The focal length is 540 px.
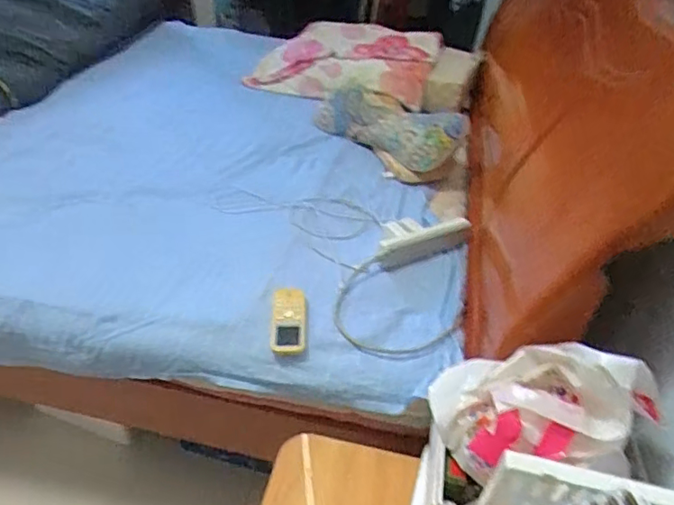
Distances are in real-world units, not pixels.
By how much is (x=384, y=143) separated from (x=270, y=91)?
43.9 cm

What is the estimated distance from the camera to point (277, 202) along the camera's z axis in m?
1.193

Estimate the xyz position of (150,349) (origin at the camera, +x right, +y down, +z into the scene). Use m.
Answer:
(-0.302, 0.157, 0.884)

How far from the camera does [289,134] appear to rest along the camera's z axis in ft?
4.761

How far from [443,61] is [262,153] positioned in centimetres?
55.5

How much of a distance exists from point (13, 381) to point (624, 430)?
1003mm

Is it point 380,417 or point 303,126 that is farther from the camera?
point 303,126

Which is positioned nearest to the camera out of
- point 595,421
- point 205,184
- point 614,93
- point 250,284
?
point 595,421

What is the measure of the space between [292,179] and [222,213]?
7.16 inches

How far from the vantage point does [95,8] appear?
184.6 centimetres

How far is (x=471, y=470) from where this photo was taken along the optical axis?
24.93 inches

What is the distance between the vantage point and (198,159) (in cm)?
135.3

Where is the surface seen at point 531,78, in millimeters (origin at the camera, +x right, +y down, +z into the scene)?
(507, -453, 1419)

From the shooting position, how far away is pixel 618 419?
0.605 meters

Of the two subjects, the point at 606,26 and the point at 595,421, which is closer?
the point at 595,421

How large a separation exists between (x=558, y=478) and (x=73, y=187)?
3.611 ft

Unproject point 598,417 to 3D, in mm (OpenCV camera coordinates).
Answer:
(295, 186, 613)

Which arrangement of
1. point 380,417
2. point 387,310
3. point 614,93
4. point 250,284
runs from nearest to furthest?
1. point 614,93
2. point 380,417
3. point 387,310
4. point 250,284

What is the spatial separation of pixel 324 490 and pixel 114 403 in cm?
45.0

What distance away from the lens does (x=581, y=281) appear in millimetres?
642

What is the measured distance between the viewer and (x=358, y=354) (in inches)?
33.88

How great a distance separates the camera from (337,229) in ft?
3.683

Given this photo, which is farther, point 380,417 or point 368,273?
point 368,273
